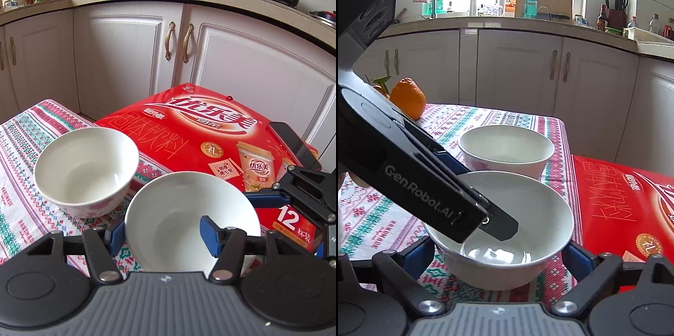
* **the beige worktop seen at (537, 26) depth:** 85.0 cm
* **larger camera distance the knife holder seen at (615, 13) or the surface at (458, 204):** the knife holder seen at (615, 13)
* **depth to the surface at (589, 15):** 117.1 cm
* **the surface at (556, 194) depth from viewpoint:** 16.9 cm
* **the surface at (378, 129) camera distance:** 7.1 cm
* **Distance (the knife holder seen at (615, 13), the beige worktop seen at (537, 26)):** 67.7 cm
